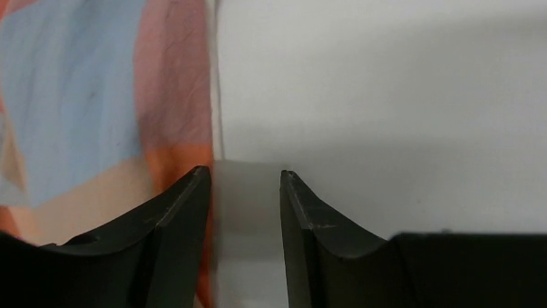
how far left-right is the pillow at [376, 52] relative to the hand 54 mm to the right
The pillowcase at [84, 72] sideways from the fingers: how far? 77 mm to the left
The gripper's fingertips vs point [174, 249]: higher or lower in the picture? higher
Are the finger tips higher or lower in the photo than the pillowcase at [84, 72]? lower
